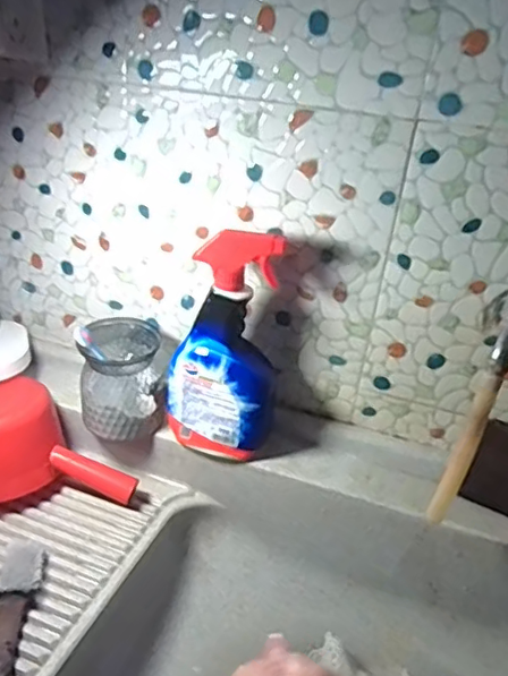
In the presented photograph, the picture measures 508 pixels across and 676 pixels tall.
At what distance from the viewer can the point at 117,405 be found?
0.745 m

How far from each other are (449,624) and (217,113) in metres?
0.638

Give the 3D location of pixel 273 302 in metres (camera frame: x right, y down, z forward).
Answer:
(0.022, -0.039, 0.748)

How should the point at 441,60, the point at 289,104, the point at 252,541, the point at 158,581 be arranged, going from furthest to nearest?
the point at 252,541
the point at 158,581
the point at 289,104
the point at 441,60

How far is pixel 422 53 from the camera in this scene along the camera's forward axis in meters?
0.583

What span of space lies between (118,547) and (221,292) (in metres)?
0.315

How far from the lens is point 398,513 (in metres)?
0.719

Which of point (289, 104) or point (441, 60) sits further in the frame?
point (289, 104)

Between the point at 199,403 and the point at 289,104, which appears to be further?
the point at 199,403

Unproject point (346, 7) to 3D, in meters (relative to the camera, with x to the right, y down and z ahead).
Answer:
(0.077, -0.281, 0.585)

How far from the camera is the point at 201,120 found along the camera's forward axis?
26.80 inches

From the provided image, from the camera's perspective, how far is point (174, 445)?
787 mm

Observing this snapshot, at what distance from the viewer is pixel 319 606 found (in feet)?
2.564

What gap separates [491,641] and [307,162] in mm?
578

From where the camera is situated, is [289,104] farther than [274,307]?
No

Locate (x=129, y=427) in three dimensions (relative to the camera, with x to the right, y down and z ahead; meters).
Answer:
(-0.154, 0.112, 0.766)

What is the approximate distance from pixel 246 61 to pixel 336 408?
15.60 inches

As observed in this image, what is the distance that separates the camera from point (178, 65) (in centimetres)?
66.4

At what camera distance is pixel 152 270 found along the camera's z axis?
78.4 cm

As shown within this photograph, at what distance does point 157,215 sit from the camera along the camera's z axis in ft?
2.449

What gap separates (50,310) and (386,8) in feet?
1.789

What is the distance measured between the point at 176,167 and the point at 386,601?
57.7cm

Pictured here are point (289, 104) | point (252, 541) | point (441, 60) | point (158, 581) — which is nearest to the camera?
point (441, 60)
